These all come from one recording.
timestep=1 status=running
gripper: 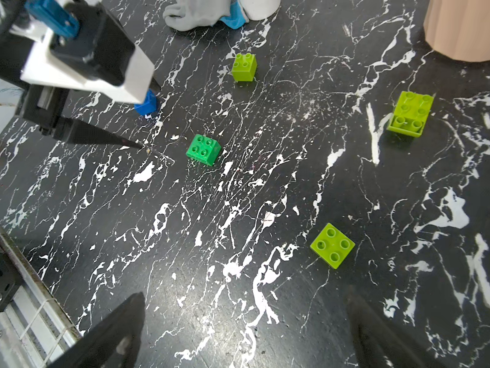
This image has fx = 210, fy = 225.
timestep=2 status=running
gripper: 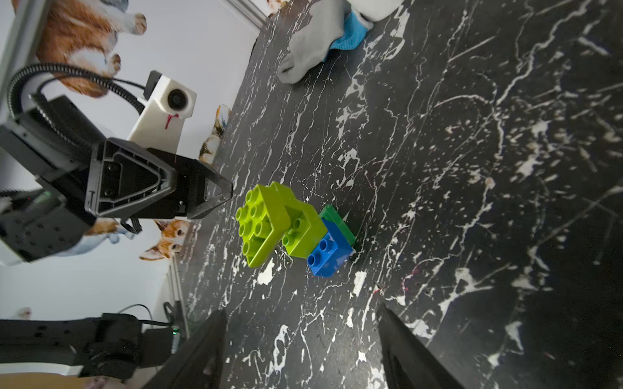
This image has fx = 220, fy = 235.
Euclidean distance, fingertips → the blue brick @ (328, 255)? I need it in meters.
0.074 m
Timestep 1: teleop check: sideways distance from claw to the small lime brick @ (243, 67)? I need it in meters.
Left: 0.008 m
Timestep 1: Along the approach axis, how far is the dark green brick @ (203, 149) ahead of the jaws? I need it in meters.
0.222 m
